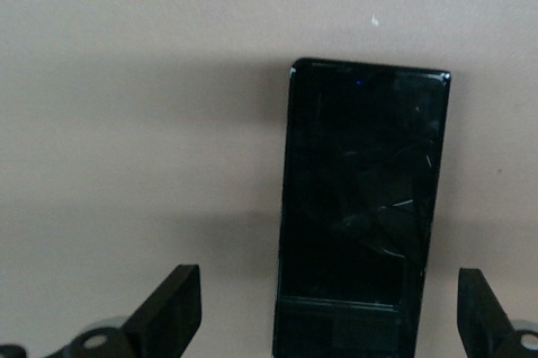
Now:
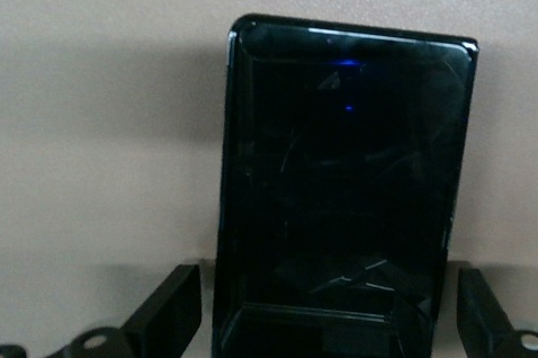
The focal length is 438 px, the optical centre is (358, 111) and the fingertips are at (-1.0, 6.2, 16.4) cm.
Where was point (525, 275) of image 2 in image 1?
[488, 230]
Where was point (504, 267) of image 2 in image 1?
[473, 224]
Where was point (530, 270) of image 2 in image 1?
[492, 227]
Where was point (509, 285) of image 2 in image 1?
[477, 237]
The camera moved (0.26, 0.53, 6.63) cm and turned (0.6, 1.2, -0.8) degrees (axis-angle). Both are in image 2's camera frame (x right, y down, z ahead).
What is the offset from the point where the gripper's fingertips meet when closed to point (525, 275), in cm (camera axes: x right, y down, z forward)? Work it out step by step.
In image 1: (488, 230)
Lens distortion: small
Without the rotation = (488, 230) rotated by (-0.6, -1.2, 0.8) degrees = (477, 236)
Shift in x = 477 - 525 = -48 px
Pixels from centre = 477 - 358 = 119 px
Depth = (focal length * move right - pixels from centre * move ahead) / shift = (438 * 0.26 - 119 * 6.63) / (-48) = (113.88 - 788.97) / (-48) = -675.09 / (-48) = 14.1 cm
Right of the camera = (x - centre x) * depth / focal length = (525 - 358) * 14.1 / 438 = 5.4 cm
Down from the camera = (y - centre y) * depth / focal length = (275 - 111) * 14.1 / 438 = 5.3 cm
Offset = (right, down, depth) - fingertips = (5.4, 5.3, 14.1) - (-1.0, 6.2, 16.4) = (6.4, -0.9, -2.3) cm
Between the fingers? no
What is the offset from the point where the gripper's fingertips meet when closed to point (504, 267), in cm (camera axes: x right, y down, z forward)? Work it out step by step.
In image 1: (473, 224)
Lens distortion: small
Without the rotation = (473, 224) rotated by (-0.6, -1.2, 0.8) degrees = (462, 230)
Shift in x = 462 - 504 = -42 px
Pixels from centre = 462 - 358 = 104 px
Depth = (focal length * move right - pixels from centre * move ahead) / shift = (438 * 0.26 - 104 * 6.63) / (-42) = (113.88 - 689.52) / (-42) = -575.64 / (-42) = 13.7 cm
Right of the camera = (x - centre x) * depth / focal length = (504 - 358) * 13.7 / 438 = 4.6 cm
Down from the camera = (y - centre y) * depth / focal length = (267 - 111) * 13.7 / 438 = 4.9 cm
Offset = (right, down, depth) - fingertips = (4.6, 4.9, 13.7) - (-1.0, 6.2, 16.4) = (5.6, -1.3, -2.7) cm
Between the fingers? no
